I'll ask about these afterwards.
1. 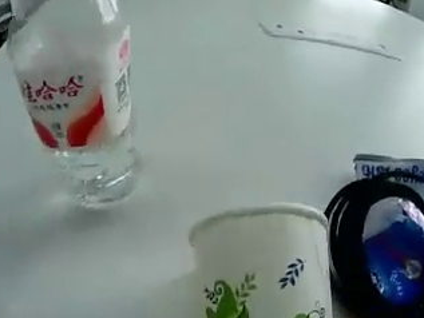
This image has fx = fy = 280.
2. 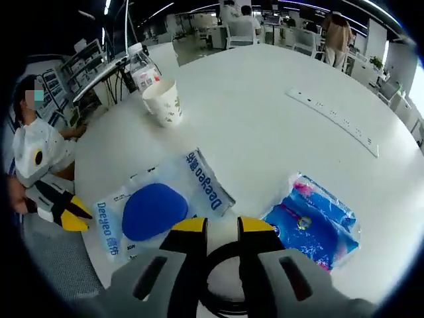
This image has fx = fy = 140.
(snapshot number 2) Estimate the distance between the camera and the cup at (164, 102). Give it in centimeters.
about 21.2 cm
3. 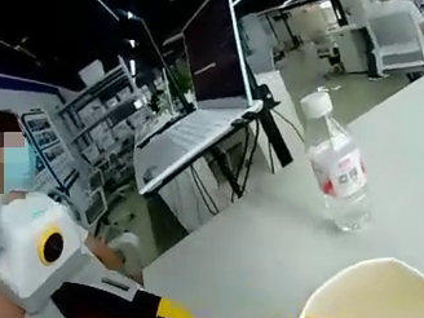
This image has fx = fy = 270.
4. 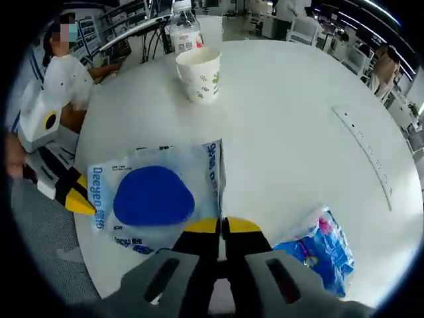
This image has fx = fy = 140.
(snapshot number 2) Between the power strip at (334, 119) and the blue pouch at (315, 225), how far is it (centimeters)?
about 25.6 cm
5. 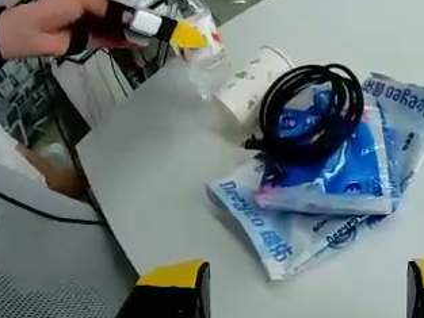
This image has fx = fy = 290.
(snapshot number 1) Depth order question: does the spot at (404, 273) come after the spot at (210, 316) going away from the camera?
yes
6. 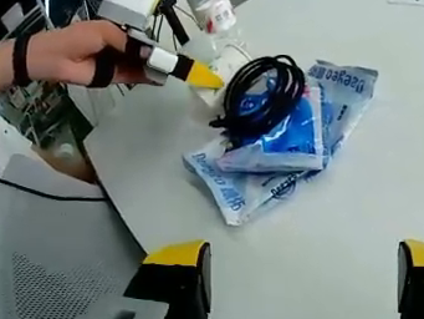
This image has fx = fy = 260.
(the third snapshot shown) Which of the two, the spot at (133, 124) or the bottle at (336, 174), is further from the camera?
the spot at (133, 124)
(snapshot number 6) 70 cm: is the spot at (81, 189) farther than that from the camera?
no
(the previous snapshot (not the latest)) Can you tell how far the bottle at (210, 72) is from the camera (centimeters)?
about 35.1 cm
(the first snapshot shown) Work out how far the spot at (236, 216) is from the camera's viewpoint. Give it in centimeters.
about 9.8 cm
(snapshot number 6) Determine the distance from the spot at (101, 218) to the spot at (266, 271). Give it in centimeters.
about 24.5 cm
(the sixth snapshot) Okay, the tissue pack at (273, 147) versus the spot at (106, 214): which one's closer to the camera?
the tissue pack at (273, 147)
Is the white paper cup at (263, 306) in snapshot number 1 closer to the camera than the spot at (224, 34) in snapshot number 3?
yes
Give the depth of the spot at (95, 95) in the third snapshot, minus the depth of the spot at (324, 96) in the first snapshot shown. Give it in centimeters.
412.1 cm
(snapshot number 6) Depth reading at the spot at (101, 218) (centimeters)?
about 33.8 cm
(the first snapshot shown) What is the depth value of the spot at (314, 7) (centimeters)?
about 56.4 cm
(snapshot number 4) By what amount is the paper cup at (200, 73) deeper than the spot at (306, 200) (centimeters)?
about 2.3 cm
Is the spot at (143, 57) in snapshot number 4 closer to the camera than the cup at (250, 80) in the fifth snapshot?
no
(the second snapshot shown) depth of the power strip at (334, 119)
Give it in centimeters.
about 23.6 cm
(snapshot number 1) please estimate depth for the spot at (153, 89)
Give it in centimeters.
about 27.0 cm
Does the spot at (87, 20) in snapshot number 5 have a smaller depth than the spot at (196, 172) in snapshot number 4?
no
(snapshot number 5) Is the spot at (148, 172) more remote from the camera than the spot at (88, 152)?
no
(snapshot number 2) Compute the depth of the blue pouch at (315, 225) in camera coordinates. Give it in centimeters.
about 12.1 cm
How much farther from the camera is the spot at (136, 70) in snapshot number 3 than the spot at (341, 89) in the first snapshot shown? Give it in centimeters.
411.8 cm
